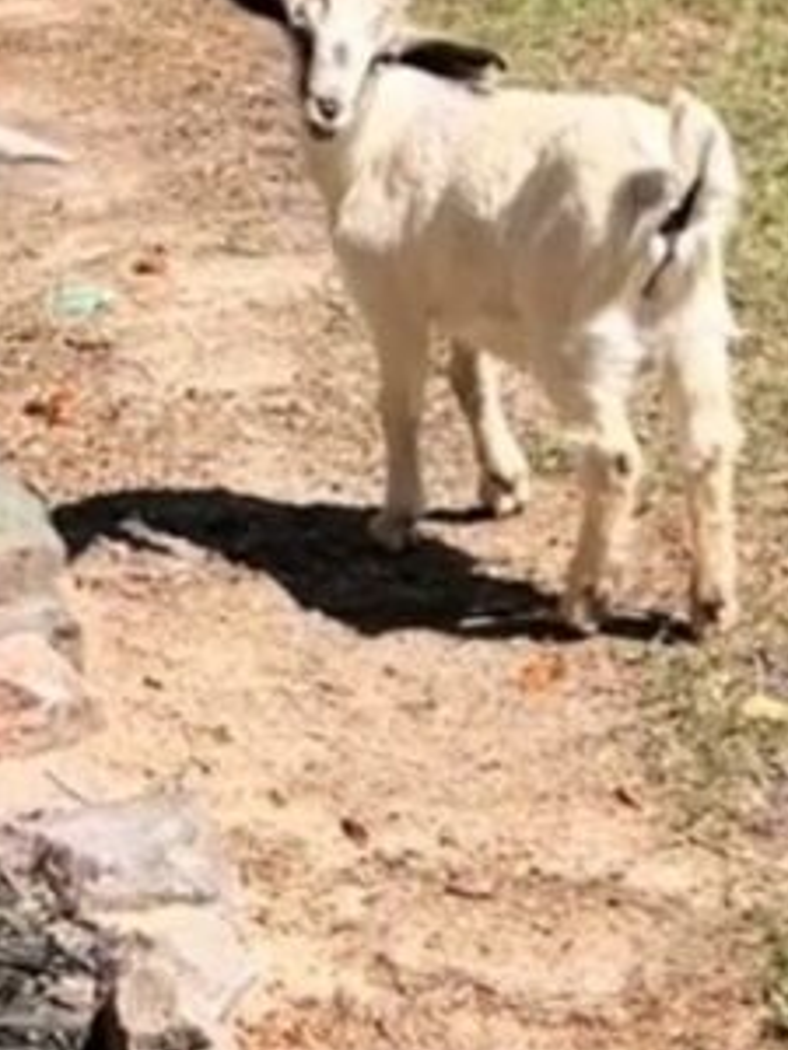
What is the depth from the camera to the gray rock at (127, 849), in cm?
427.5
